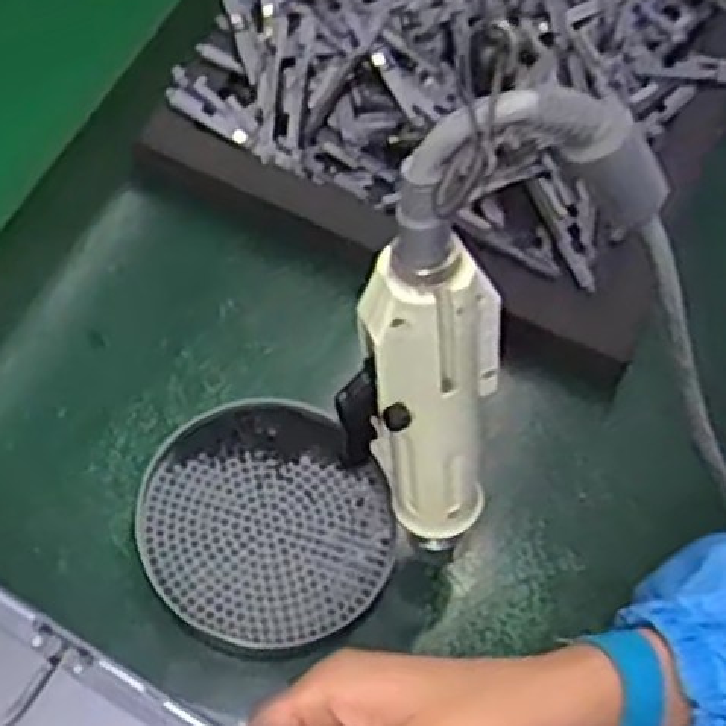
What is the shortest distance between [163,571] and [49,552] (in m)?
0.05

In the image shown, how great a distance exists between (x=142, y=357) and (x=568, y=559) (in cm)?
22.5

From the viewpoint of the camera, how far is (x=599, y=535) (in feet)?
1.69

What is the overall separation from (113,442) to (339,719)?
182 millimetres

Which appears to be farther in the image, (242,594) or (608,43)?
(608,43)

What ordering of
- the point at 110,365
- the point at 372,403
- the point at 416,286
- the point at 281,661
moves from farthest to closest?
the point at 110,365, the point at 281,661, the point at 372,403, the point at 416,286

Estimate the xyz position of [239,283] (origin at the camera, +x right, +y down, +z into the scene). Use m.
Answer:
(-0.063, -0.041, 0.547)

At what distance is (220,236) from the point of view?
55.4cm

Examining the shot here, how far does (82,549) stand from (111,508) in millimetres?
23

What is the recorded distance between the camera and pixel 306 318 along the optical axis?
531mm

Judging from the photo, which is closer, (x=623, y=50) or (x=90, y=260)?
(x=90, y=260)

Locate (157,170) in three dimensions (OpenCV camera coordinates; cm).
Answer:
(-10.8, -10.1, 56.1)

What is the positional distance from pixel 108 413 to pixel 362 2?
266 millimetres

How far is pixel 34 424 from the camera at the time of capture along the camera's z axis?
1.646 feet

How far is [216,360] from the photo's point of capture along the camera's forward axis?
53.2cm

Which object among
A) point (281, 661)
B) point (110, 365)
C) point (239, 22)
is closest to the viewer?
point (281, 661)

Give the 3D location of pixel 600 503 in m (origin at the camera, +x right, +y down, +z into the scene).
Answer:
(0.112, 0.067, 0.524)

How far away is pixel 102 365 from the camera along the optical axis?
0.52 metres

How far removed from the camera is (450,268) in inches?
12.84

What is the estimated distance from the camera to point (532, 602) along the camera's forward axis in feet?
1.61

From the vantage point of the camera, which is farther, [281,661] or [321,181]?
[321,181]

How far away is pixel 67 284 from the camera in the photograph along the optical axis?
539 mm

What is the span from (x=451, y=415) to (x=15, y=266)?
0.888 feet
